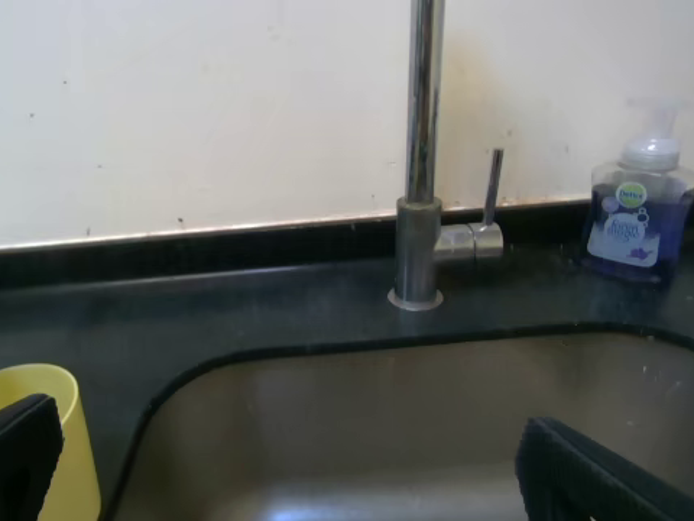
[request] Splitting the image with a vertical line between the soap bottle seen at (x=645, y=188) and the faucet, is the faucet in the left or right part?
[reply] left
[request] If a scanner bar swept this photo starting at its right side, which would it pass over later, the soap bottle seen at (x=645, y=188) or the faucet?
[reply] the faucet
